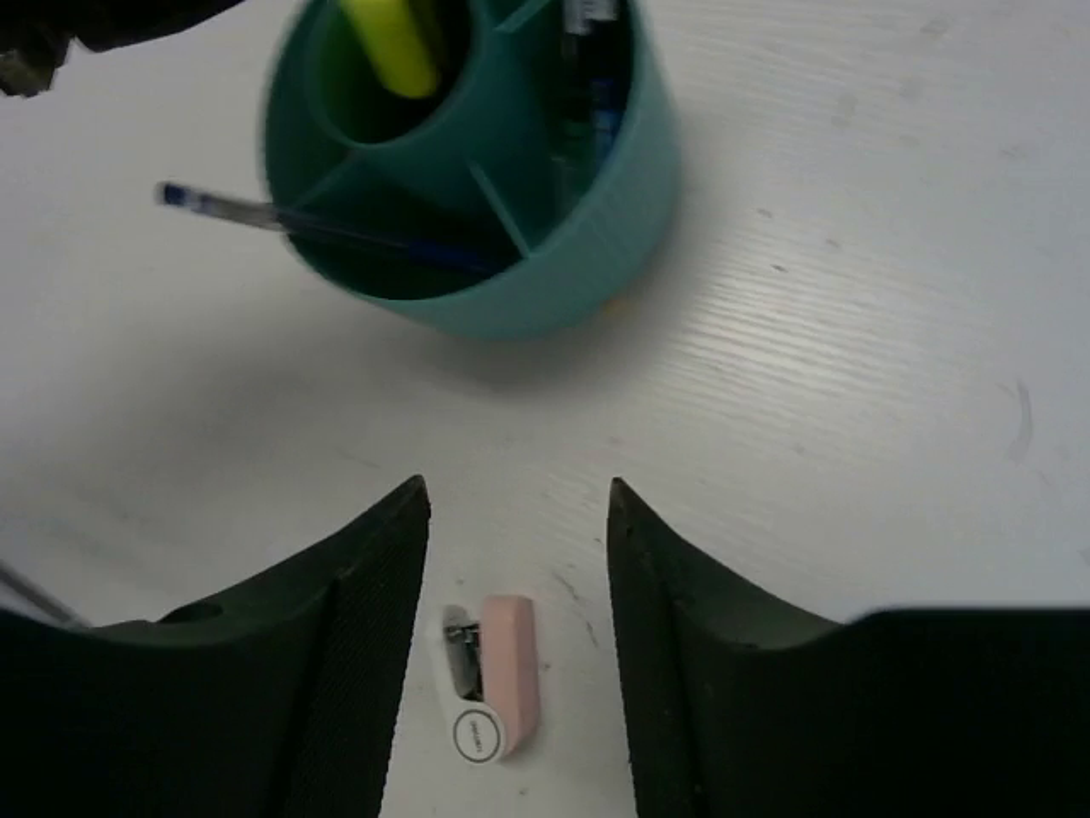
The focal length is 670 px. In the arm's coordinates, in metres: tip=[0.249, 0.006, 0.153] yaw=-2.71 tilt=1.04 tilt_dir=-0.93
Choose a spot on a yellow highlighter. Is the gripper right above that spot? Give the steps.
Yellow highlighter: at (392, 43)
Where the gripper would land: (643, 496)
Error right in the picture ≈ -0.052 m
Error up in the picture ≈ 0.136 m
Picture right, in the arm's axes = (cos(yaw), sin(yaw)) = (cos(-2.71), sin(-2.71)) = (-0.908, -0.418)
Picture up, in the arm's axes = (-sin(yaw), cos(yaw)) = (0.418, -0.908)
Move = error right × picture right + error up × picture up = -0.052 × (-0.908, -0.418) + 0.136 × (0.418, -0.908) = (0.104, -0.102) m
Target = tip + move = (0.249, 0.006) + (0.104, -0.102) = (0.353, -0.096) m
Distance to move = √(0.104² + (-0.102)²) = 0.146 m
Lined up (within 0.02 m)? 0.146 ≥ 0.02, so no
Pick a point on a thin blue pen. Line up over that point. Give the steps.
Thin blue pen: at (307, 220)
Where the gripper would land: (643, 496)
Error right in the picture ≈ -0.103 m
Error up in the picture ≈ 0.097 m
Picture right, in the arm's axes = (cos(yaw), sin(yaw)) = (cos(-2.71), sin(-2.71)) = (-0.908, -0.418)
Picture up, in the arm's axes = (-sin(yaw), cos(yaw)) = (0.418, -0.908)
Move = error right × picture right + error up × picture up = -0.103 × (-0.908, -0.418) + 0.097 × (0.418, -0.908) = (0.134, -0.045) m
Target = tip + move = (0.249, 0.006) + (0.134, -0.045) = (0.383, -0.039) m
Distance to move = √(0.134² + (-0.045)²) = 0.141 m
Lined up to begin with (within 0.02 m)? 0.141 ≥ 0.02, so no
